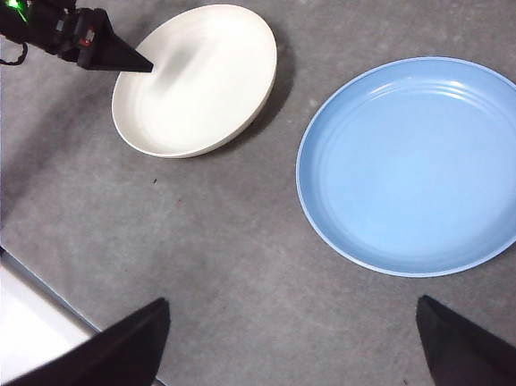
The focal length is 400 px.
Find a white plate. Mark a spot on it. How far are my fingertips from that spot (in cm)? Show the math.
Where the fingertips would meet: at (296, 309), depth ≈ 12.3 cm
White plate: at (207, 87), depth ≈ 45.8 cm
Forward = object depth - fingertip depth = 45.8 - 12.3 = 33.5 cm
Right of the fingertips ≈ -9.8 cm
Down from the fingertips ≈ -17.3 cm
Straight-line distance = sqrt(forward^2 + right^2 + down^2) = sqrt(33.5^2 + (-9.8)^2 + (-17.3)^2) = 39.0 cm
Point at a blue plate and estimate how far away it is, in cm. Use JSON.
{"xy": [424, 165], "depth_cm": 34.6}
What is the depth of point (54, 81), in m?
0.550
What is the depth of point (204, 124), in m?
0.436
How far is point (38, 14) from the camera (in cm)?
37.6
